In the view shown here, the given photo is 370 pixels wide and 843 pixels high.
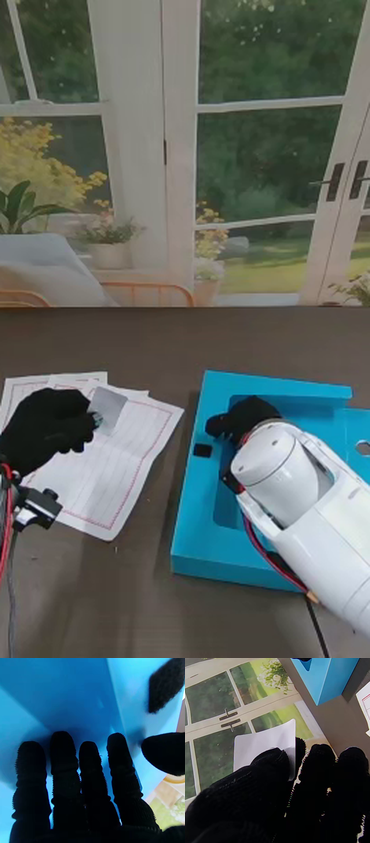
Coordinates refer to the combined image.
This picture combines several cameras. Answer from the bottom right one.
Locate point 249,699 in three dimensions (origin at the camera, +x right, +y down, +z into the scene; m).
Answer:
(-0.101, -0.188, 0.612)

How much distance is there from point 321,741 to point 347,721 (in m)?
0.167

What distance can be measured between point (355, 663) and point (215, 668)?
624 millimetres

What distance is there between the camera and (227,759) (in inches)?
20.38

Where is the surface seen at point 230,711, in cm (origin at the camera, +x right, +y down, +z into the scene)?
(-16.6, -13.9, 59.5)

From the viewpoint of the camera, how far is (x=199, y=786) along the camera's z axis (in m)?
0.479

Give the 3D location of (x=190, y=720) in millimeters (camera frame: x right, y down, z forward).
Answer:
(-303, -104, 582)

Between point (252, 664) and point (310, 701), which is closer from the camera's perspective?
point (310, 701)

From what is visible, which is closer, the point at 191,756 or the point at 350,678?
the point at 350,678

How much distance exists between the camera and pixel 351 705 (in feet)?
0.988

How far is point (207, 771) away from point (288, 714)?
0.311 meters

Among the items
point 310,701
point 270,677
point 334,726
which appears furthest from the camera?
point 270,677

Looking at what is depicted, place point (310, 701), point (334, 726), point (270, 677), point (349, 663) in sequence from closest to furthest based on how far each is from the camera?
1. point (349, 663)
2. point (334, 726)
3. point (310, 701)
4. point (270, 677)

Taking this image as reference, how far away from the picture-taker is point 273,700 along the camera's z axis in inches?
23.55

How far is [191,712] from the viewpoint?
59.7cm

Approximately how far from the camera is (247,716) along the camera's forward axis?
0.583 m

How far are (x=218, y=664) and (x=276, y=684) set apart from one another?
0.909ft

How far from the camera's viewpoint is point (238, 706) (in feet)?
1.976

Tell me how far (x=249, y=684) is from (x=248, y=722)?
0.572ft

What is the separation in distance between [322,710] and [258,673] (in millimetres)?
355

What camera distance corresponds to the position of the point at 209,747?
536 mm

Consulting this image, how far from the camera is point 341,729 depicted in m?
0.379

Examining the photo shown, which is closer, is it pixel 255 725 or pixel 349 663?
pixel 349 663
